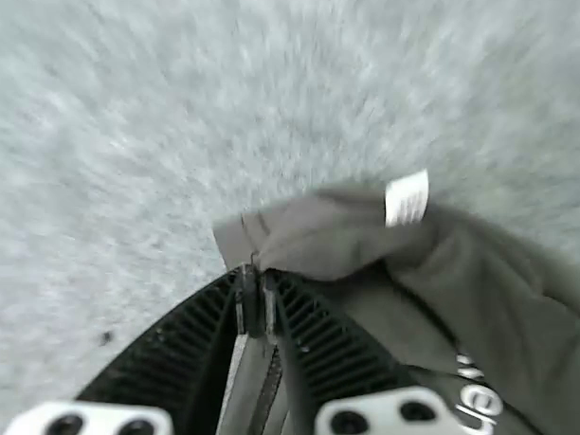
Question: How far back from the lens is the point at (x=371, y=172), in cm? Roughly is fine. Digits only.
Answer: 17

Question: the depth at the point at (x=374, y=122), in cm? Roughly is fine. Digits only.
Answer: 17

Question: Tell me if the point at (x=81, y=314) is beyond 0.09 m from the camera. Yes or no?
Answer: Yes

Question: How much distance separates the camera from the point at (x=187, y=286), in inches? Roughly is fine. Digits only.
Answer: 7

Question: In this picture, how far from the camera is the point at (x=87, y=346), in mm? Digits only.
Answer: 179

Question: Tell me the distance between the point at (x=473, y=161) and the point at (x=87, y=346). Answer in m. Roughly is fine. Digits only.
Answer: 0.17

